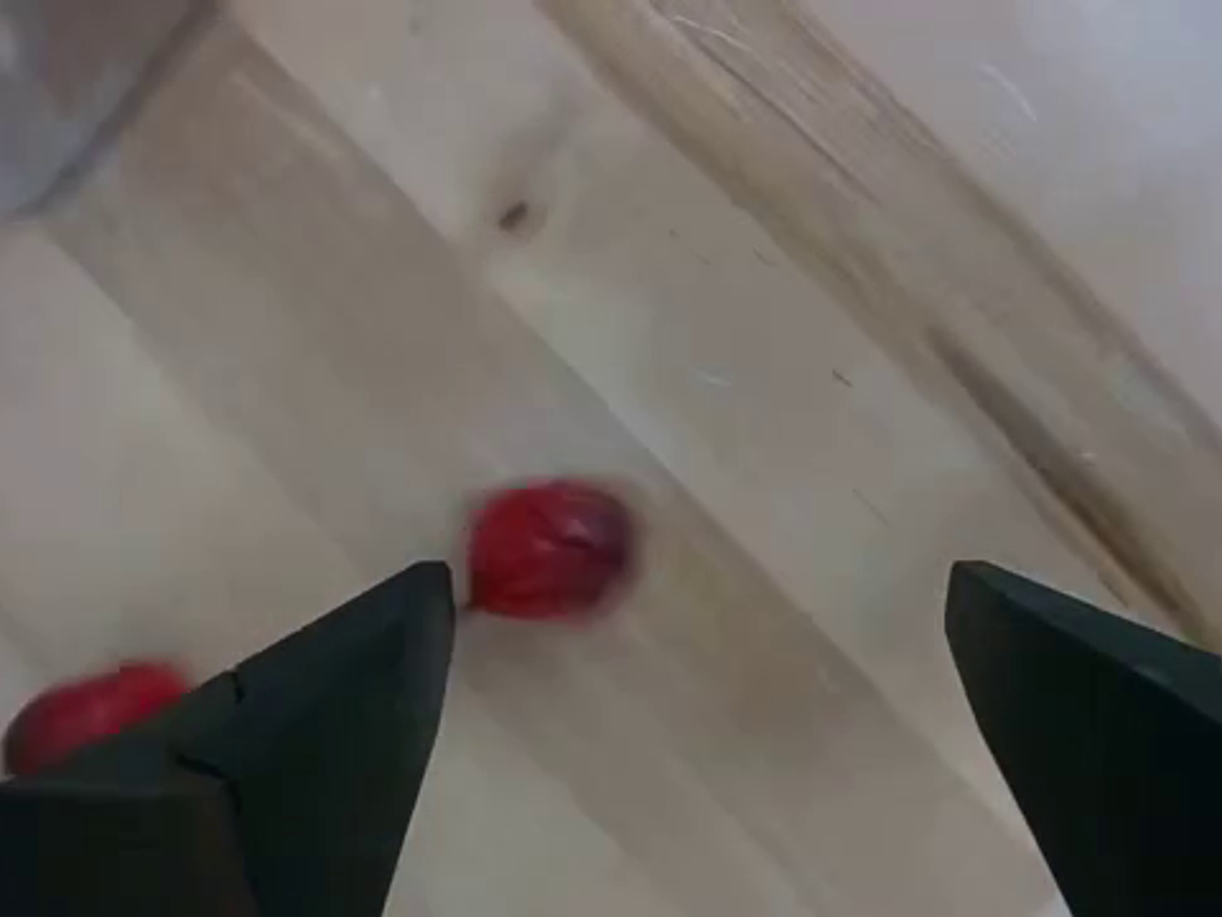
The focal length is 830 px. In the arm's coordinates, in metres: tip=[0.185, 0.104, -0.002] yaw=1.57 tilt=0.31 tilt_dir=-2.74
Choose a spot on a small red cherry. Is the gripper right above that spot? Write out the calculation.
Small red cherry: pixel (551, 551)
Where the gripper would land: (730, 580)
Error right in the image ≈ -0.025 m
Error up in the image ≈ 0.005 m
Image right, in the arm's axes = (cos(yaw), sin(yaw)) = (cos(1.57), sin(1.57)) = (0.001, 1.000)
Image up, in the arm's axes = (-sin(yaw), cos(yaw)) = (-1.000, 0.001)
Move = error right × image right + error up × image up = -0.025 × (0.001, 1.000) + 0.005 × (-1.000, 0.001) = (-0.005, -0.025) m
Goal = tip + move = (0.185, 0.104) + (-0.005, -0.025) = (0.180, 0.079) m
Length of the move = √((-0.005)² + (-0.025)²) = 0.025 m
Lined up (within 0.02 m)? 0.025 ≥ 0.02, so no
